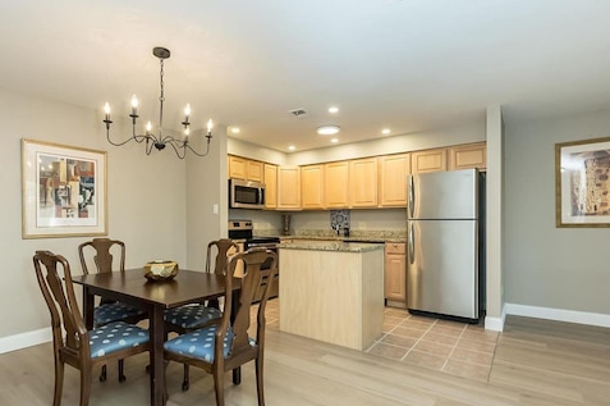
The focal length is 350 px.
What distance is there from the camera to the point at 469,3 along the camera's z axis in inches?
85.1

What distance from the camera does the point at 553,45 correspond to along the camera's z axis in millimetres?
2731

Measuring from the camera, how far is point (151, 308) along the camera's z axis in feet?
6.28

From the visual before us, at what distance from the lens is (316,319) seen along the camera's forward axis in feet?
11.5

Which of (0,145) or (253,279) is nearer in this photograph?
(253,279)

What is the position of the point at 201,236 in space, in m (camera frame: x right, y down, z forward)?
(-1.39, 0.45, 4.55)

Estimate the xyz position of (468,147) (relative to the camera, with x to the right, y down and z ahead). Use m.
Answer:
(2.05, -0.69, 4.81)

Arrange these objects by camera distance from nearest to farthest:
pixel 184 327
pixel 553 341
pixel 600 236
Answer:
pixel 184 327 → pixel 553 341 → pixel 600 236

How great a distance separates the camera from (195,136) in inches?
183

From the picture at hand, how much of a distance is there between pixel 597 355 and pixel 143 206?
480 cm

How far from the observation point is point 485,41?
103 inches

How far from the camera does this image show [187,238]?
4706mm

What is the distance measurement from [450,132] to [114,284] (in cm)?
440

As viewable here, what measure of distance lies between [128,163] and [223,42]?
2301 mm

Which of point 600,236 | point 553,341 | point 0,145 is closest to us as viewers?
point 0,145

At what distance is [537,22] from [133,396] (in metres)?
3.55

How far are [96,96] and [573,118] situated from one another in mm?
5261

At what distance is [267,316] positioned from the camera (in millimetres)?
4271

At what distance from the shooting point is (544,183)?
15.3 ft

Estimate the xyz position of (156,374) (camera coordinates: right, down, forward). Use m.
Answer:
(-0.85, 0.97, 1.88)

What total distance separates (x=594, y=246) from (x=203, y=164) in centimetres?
474

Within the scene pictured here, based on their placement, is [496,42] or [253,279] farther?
[496,42]

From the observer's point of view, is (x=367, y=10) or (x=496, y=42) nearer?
(x=367, y=10)
